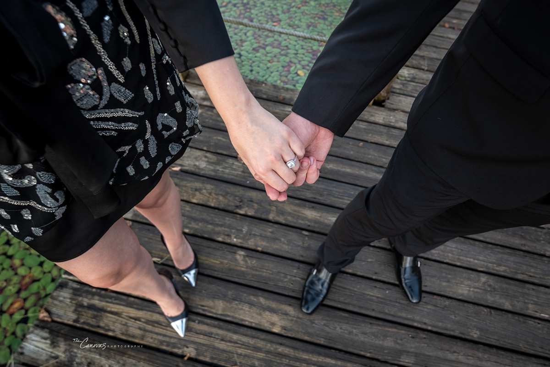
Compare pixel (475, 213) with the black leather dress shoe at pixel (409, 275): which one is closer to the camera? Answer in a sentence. Comparing how far pixel (475, 213) and the black leather dress shoe at pixel (409, 275) are from the camera, the nearer is pixel (475, 213).
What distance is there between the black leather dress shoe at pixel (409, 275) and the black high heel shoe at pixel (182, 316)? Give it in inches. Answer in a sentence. Going straight from the black leather dress shoe at pixel (409, 275) to the black high heel shoe at pixel (182, 316) covers 30in.
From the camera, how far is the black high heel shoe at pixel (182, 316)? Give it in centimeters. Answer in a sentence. The depth of the black high heel shoe at pixel (182, 316) is 119cm.
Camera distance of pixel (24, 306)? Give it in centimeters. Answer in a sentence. The camera is separated from pixel (24, 306) by 128cm.
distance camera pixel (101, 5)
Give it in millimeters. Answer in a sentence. Along the camera's viewing axis, pixel (101, 5) is 625mm out.
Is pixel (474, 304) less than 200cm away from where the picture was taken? yes
